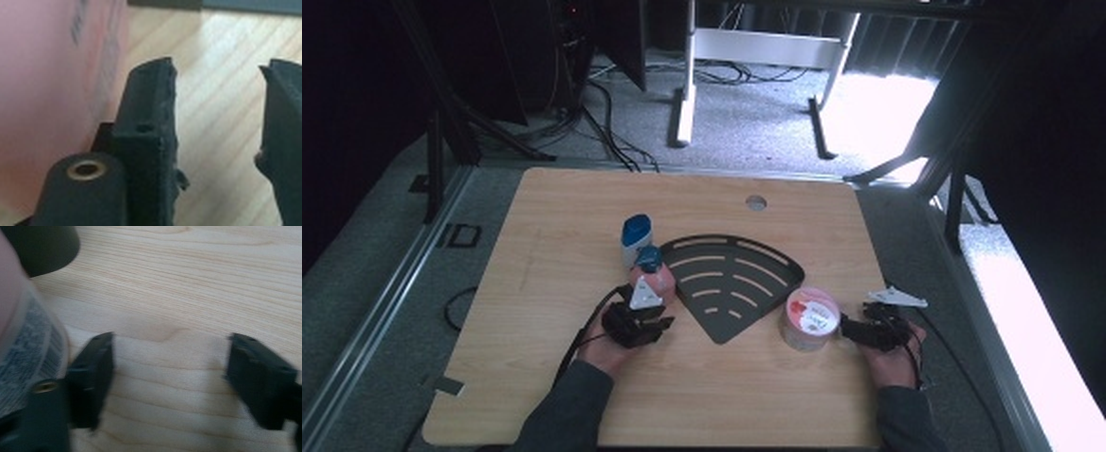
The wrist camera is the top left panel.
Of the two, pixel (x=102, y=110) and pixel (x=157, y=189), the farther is pixel (x=102, y=110).
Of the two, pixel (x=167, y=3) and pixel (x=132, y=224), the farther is pixel (x=167, y=3).
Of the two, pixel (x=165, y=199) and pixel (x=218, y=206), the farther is pixel (x=218, y=206).
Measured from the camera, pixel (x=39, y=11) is 0.074m away.
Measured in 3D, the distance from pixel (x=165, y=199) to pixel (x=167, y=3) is 0.086m.
